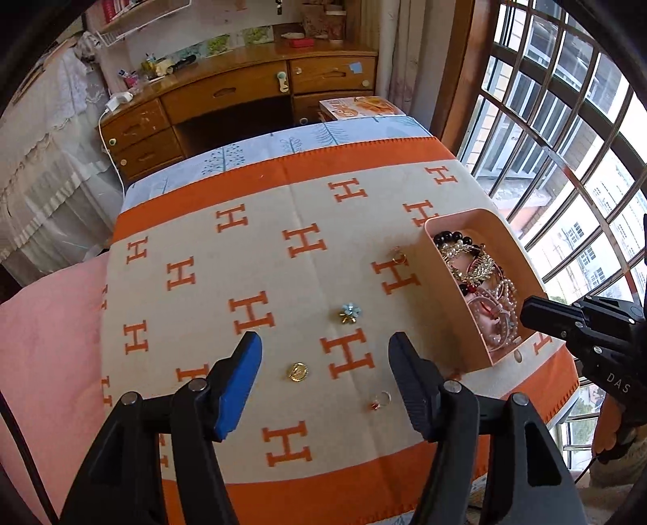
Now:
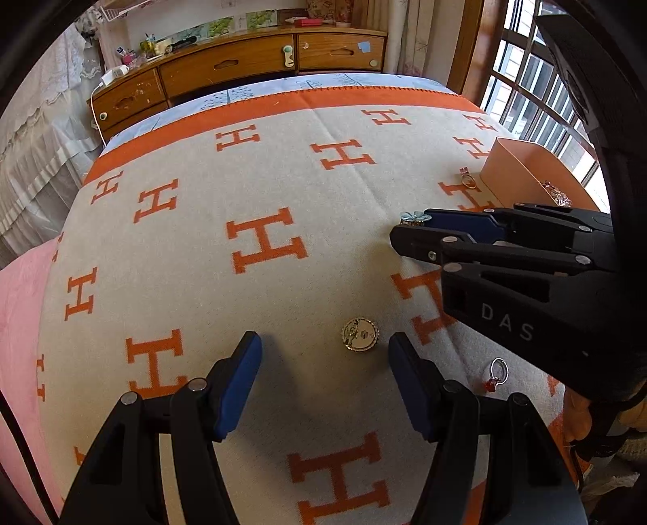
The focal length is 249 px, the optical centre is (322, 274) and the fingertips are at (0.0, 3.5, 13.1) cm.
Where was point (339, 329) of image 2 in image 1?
[288, 369]
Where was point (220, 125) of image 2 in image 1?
[218, 200]
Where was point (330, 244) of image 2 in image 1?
[288, 318]
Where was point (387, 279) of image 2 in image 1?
[318, 341]
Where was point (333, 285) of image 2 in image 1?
[287, 344]
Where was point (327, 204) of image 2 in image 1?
[289, 289]
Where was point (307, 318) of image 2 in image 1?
[273, 362]
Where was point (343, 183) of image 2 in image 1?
[301, 270]
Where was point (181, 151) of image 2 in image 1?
[191, 226]
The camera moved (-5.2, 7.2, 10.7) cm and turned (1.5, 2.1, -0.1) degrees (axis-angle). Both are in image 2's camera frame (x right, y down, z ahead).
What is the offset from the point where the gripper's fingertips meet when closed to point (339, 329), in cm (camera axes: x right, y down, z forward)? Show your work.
In image 1: (288, 369)
Lens distortion: small
Corrected for the turn = (288, 369) rotated by (-1.5, -2.1, 0.1) degrees = (278, 377)
Shift in x = 278 - 339 = -61 px
Pixels from centre = 278 - 322 = -44 px
Depth = (focal length * move right - pixels from centre * move ahead) / shift = (249 * (-5.2) - (-44) * 10.7) / (-61) = (-1294.8 - (-470.8)) / (-61) = -824 / (-61) = 13.5 cm
Right of the camera: about 1.0 cm
Down from the camera: about 3.1 cm
Offset = (right, down, depth) - fingertips = (1.0, 3.1, 13.5) - (0.0, 3.5, 13.1) = (1.0, -0.4, 0.4) cm
Would the fingertips close on that exact spot? yes
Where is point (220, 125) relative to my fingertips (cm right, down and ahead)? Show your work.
In image 1: (218, 200)
Lens distortion: too large to triangulate
Depth by eye: about 24.0 cm
Right of the camera: about -12.2 cm
Down from the camera: about -17.8 cm
Offset = (right, down, depth) - fingertips = (-12.2, -17.8, 24.0) - (0.0, 3.5, 13.1) = (-12.2, -21.3, 10.9) cm
Would the fingertips close on that exact spot? no
